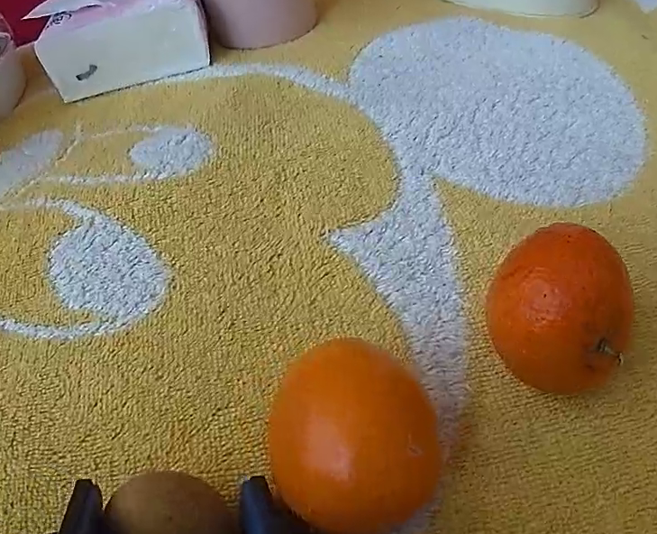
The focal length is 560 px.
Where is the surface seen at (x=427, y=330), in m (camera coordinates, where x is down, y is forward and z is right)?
(0.017, 0.153, 0.028)

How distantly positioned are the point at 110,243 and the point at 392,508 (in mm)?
139

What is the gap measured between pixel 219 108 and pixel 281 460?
181 millimetres

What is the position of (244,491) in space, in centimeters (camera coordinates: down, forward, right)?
(4.8, 11.1, -1.7)

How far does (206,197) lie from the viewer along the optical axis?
0.646 feet

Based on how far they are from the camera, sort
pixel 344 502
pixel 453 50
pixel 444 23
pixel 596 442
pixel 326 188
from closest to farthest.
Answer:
1. pixel 344 502
2. pixel 596 442
3. pixel 326 188
4. pixel 453 50
5. pixel 444 23

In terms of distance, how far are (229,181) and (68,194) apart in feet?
0.22

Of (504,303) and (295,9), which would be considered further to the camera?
(295,9)

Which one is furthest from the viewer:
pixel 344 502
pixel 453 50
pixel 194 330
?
pixel 453 50

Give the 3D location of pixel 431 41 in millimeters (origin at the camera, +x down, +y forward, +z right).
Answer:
(-116, 269, 59)

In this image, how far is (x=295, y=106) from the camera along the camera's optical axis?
9.22 inches

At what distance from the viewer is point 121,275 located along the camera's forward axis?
0.18 m

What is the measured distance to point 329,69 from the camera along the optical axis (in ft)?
0.84

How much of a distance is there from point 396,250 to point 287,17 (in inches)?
7.55

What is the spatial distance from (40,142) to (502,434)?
26.2cm

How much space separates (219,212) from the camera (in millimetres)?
192

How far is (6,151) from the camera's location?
26.7 cm

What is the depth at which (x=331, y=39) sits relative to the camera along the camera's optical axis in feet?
0.95

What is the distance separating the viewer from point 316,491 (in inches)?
3.84

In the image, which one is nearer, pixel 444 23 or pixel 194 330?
pixel 194 330

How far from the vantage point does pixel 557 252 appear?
121 mm

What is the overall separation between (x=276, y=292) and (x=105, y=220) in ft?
0.25

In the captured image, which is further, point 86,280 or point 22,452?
point 86,280
